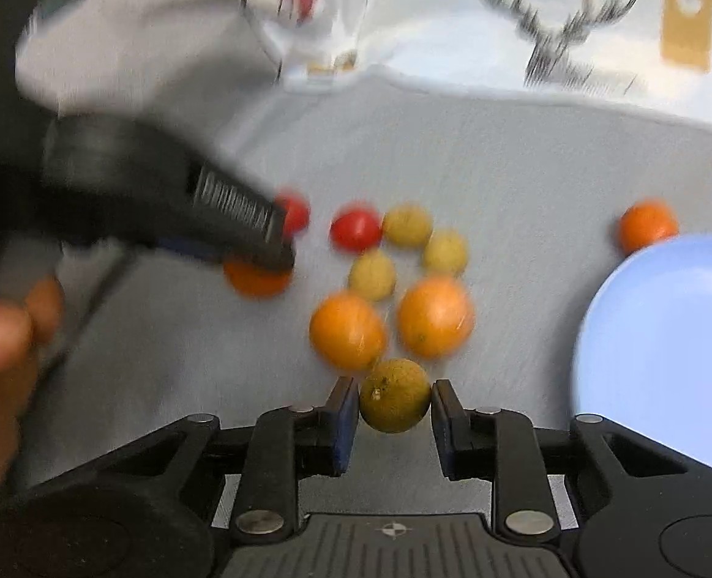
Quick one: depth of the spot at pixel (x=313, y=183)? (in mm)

332 mm.

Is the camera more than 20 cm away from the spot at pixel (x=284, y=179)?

Yes.

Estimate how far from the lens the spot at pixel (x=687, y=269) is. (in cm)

21.4 cm.

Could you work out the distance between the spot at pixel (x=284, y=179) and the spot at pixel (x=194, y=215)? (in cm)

23.8 cm.

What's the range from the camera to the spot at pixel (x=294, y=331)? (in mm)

255 mm.

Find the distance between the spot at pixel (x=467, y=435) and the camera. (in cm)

9.7 cm.

